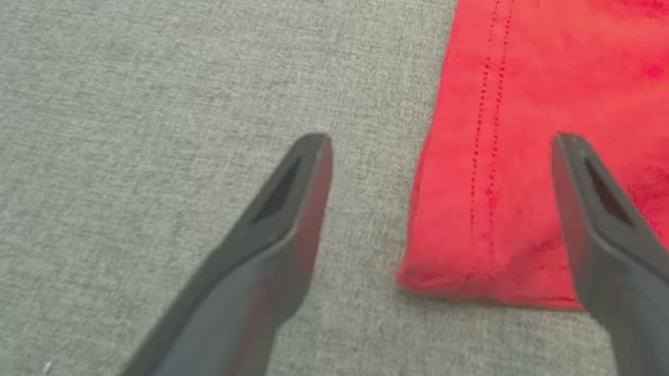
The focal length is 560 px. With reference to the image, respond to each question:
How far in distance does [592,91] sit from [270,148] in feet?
0.308

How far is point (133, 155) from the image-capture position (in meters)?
0.156

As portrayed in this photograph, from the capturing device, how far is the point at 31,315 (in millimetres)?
139

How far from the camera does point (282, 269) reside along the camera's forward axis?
8.4 cm

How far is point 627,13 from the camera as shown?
0.542ft

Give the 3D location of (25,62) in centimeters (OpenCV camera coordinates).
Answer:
(-9.0, -3.7, 17.5)

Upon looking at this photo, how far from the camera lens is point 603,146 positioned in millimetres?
133

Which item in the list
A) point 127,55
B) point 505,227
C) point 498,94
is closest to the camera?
point 505,227

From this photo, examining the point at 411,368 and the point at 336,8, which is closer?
the point at 411,368

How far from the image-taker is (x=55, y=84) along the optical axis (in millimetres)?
170

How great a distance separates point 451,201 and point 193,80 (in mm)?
85

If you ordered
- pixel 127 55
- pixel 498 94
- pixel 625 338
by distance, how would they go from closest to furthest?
pixel 625 338
pixel 498 94
pixel 127 55

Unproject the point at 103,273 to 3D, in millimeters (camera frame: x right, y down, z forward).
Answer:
(-53, 19, 142)

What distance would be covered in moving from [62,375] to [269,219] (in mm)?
75

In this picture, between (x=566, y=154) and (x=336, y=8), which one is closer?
(x=566, y=154)

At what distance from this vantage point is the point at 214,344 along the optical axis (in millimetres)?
73

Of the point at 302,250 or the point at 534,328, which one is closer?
the point at 302,250

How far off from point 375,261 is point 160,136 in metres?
0.068

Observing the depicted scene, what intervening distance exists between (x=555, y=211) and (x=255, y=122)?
0.083 metres

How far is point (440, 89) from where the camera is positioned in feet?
0.509

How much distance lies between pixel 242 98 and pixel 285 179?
0.074 meters

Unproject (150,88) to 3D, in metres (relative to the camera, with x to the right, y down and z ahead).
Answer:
(-0.052, -0.029, 0.166)

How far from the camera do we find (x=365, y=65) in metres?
0.166
